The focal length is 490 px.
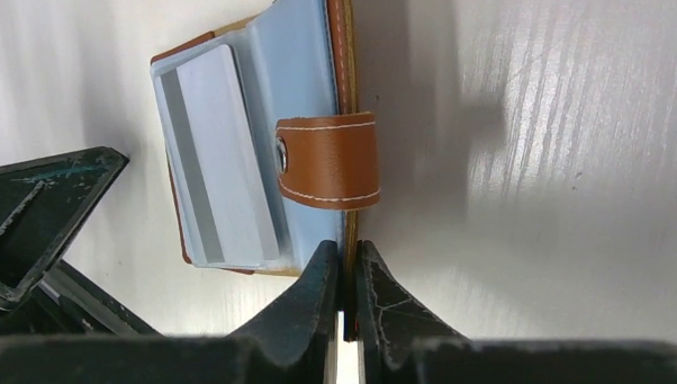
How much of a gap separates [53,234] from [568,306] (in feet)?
0.753

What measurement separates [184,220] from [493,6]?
145 millimetres

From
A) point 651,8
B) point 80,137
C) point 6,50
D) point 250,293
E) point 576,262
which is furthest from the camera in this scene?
point 6,50

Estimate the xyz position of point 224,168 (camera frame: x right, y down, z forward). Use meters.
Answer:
(-0.042, -0.009, 0.183)

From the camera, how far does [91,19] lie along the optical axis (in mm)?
281

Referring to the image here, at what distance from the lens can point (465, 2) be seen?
5.17 inches

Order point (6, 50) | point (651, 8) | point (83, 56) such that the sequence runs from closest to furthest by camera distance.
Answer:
point (651, 8)
point (83, 56)
point (6, 50)

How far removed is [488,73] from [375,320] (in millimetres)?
80

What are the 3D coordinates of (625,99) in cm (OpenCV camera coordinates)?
(6.7, -2.1, 11.0)

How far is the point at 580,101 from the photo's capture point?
117mm

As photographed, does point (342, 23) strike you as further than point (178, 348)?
Yes

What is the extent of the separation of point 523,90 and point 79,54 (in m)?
0.276

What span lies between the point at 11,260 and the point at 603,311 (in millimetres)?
247

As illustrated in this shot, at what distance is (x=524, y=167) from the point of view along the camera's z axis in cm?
12.9

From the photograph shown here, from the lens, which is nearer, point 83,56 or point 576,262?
point 576,262

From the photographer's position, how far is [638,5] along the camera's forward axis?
0.105 m

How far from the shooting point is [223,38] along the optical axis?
0.556ft

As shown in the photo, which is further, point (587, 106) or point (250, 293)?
point (250, 293)

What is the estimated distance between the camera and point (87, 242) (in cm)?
35.1

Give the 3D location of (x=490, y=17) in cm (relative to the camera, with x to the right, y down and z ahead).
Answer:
(4.0, -4.6, 12.7)

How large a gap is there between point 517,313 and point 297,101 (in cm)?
8.9

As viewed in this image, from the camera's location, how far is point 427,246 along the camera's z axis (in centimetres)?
15.5

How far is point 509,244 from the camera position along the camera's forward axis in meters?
0.136
